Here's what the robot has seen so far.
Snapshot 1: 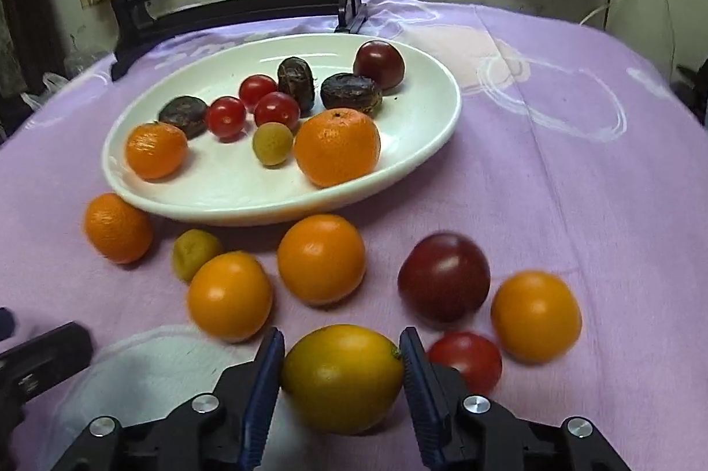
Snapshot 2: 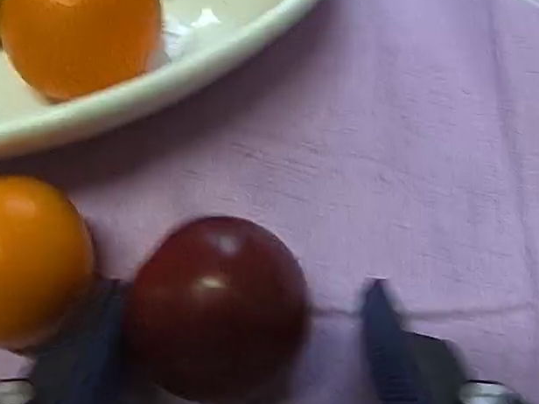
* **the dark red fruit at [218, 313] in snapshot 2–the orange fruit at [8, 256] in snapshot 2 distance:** 4cm
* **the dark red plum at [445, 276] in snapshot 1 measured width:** 4cm
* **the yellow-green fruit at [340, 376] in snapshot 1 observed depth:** 10cm
